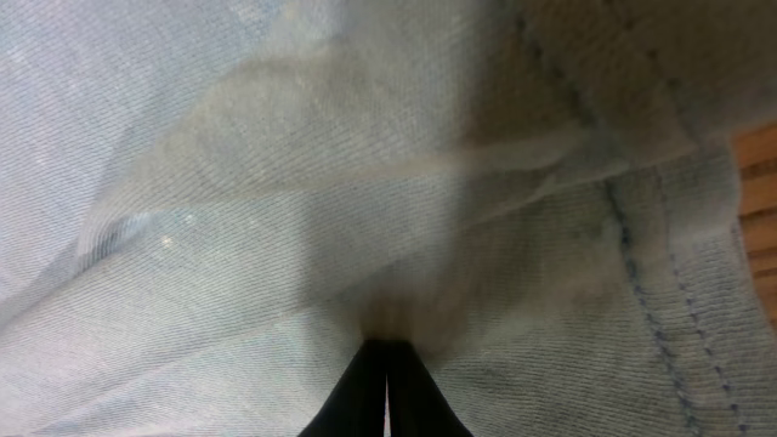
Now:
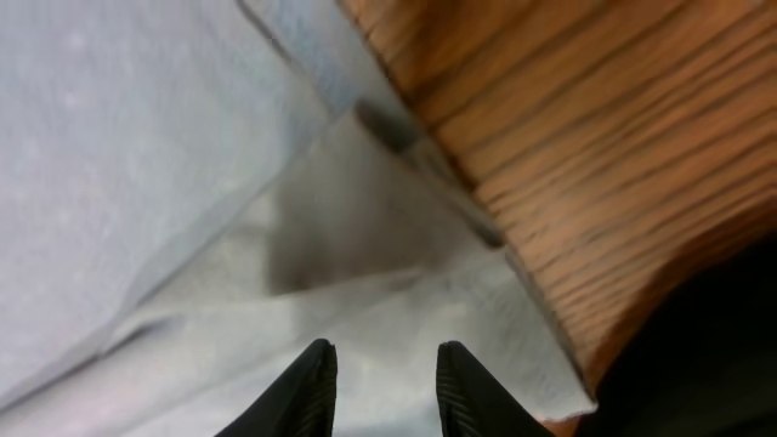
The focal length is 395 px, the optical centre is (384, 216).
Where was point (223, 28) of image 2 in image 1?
out of view
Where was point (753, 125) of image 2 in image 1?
out of view
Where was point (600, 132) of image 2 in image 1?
out of view
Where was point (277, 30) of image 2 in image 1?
out of view
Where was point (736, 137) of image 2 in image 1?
out of view
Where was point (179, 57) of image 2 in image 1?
out of view
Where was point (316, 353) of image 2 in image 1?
on the gripper
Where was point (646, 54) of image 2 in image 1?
out of view
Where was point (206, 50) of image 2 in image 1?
out of view
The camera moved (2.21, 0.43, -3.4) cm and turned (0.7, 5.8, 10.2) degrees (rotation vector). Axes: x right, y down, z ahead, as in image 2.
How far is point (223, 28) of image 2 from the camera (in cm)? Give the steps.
Same point in image 1: out of view, so can't triangulate
Depth by eye ≈ 8.9 cm
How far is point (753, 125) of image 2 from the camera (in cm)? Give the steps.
Same point in image 1: out of view, so can't triangulate
Depth by eye ≈ 9.2 cm
